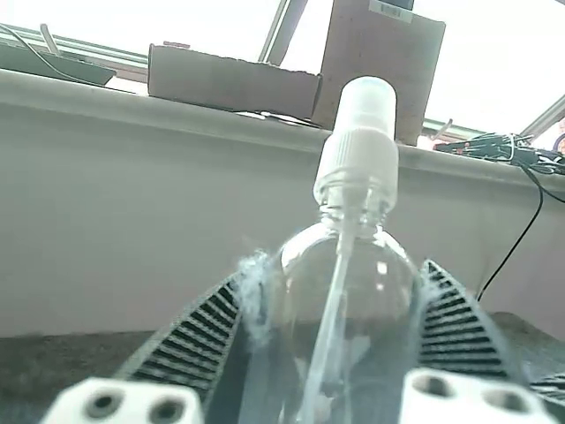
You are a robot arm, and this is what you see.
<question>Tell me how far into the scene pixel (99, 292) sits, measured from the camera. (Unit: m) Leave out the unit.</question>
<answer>0.442</answer>
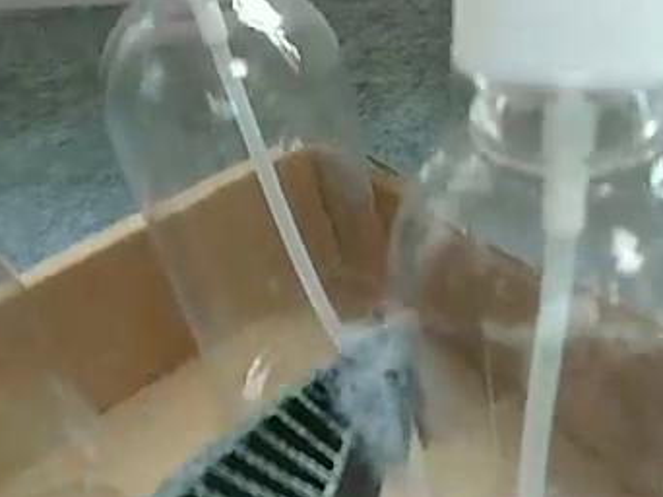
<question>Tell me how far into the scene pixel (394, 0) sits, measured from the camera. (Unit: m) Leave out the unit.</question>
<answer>0.353</answer>
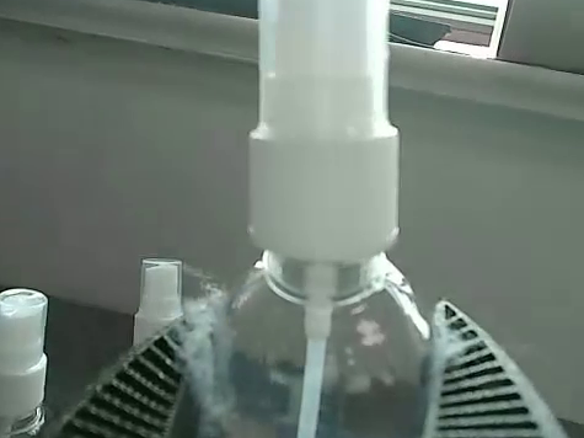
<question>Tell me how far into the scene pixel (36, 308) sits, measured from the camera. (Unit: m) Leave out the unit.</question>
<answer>0.192</answer>
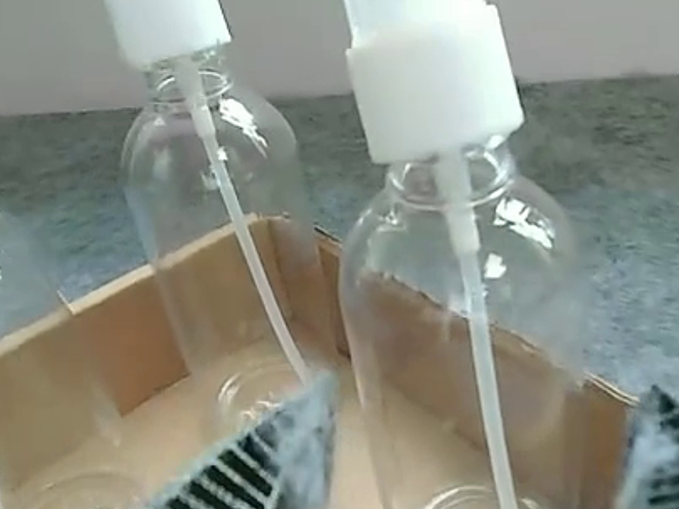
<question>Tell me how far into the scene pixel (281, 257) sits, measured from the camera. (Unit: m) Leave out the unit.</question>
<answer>0.190</answer>
